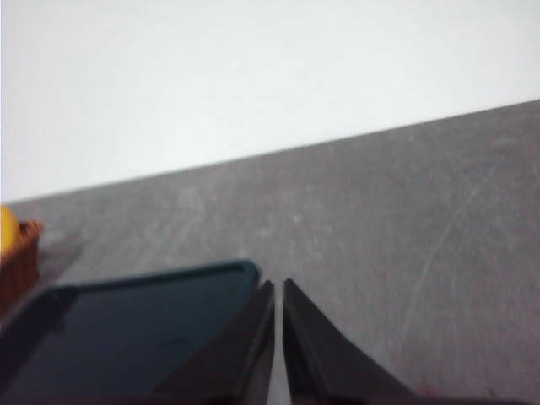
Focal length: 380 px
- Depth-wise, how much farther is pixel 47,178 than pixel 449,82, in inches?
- 6.0 inches
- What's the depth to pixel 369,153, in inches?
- 24.4 inches
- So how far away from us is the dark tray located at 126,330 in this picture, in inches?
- 14.3 inches
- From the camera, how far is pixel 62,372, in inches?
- 13.1 inches
